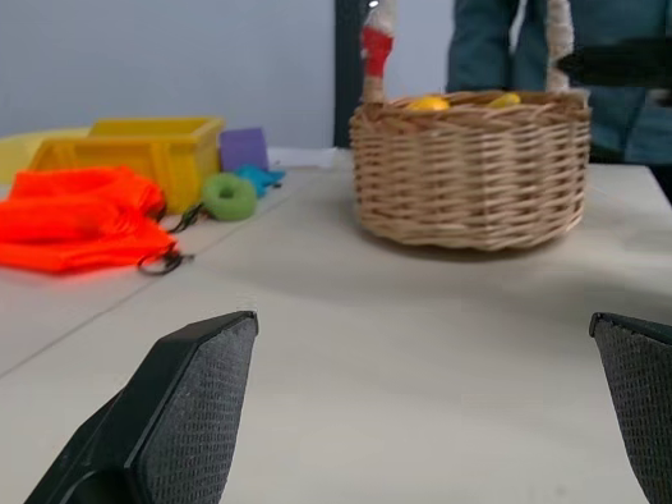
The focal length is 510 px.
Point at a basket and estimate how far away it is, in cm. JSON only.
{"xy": [472, 175], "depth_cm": 35.3}
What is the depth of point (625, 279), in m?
0.350
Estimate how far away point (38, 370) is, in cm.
26.5
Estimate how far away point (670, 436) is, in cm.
7.6
